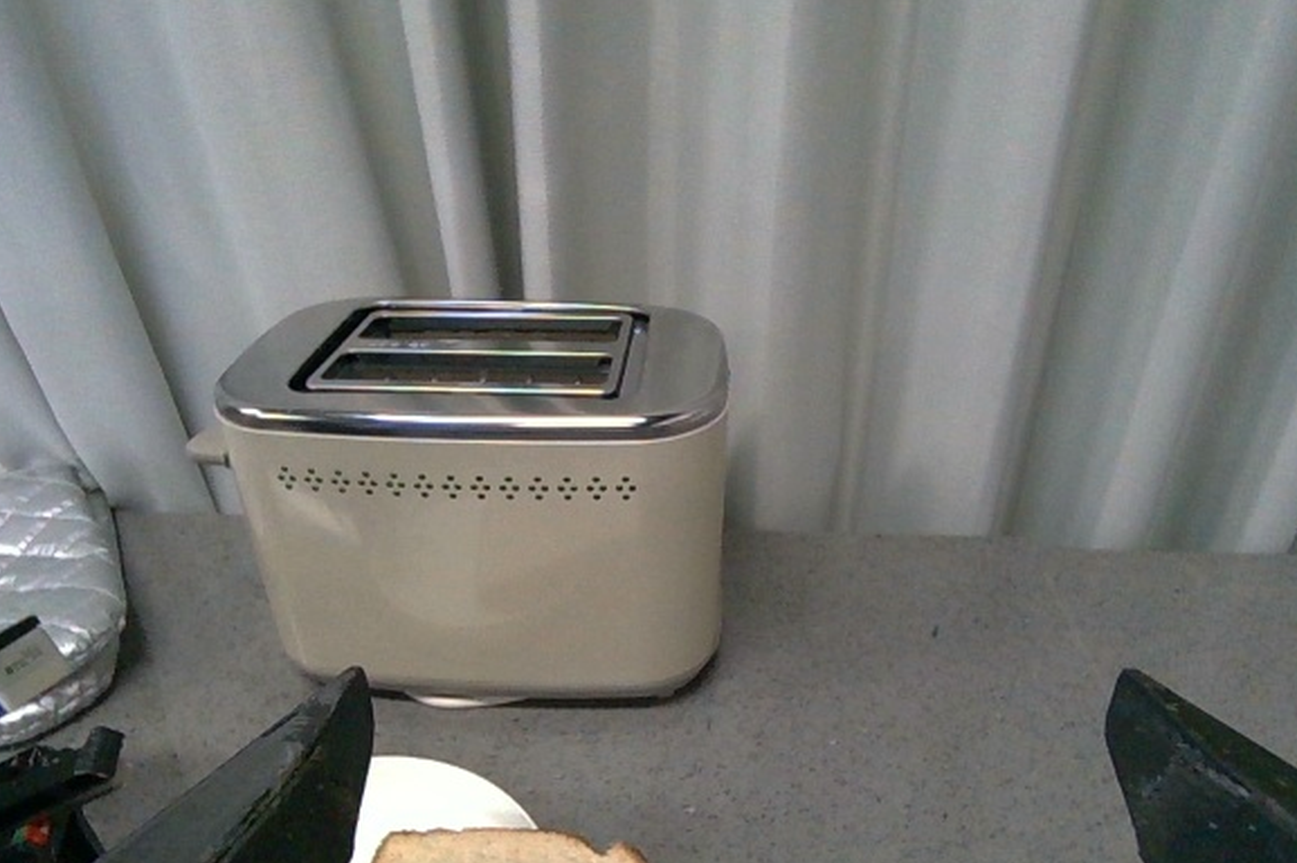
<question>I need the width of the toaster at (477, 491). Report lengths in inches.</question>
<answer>Around 9.1 in, I'd say.</answer>
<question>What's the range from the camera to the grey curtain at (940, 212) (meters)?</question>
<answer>Roughly 0.548 m.</answer>
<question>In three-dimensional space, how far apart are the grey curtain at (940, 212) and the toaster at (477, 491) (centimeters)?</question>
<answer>Approximately 33.9 cm.</answer>
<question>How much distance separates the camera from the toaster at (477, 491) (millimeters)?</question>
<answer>Roughly 412 mm from the viewpoint.</answer>
